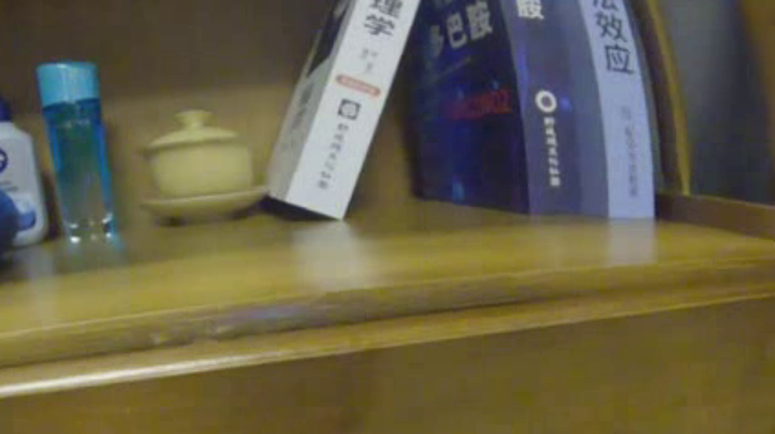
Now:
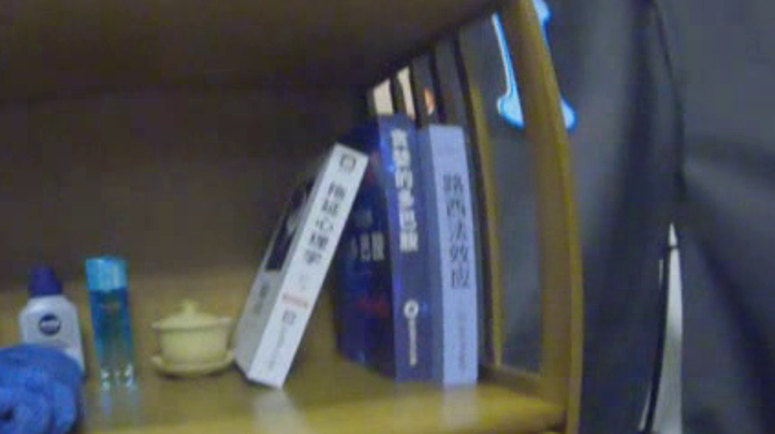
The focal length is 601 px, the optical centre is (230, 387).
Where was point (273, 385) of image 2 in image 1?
[329, 214]
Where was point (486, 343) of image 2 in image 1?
[666, 164]
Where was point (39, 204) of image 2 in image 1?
out of view
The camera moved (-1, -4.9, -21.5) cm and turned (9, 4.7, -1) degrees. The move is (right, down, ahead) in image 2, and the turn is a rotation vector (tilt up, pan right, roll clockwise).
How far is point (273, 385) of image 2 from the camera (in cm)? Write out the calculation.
In image 1: (329, 214)
Lens distortion: too large to triangulate
Depth ≈ 53.7 cm
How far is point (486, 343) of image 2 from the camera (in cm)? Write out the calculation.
In image 1: (666, 164)
Lens distortion: too large to triangulate
Depth ≈ 48.9 cm
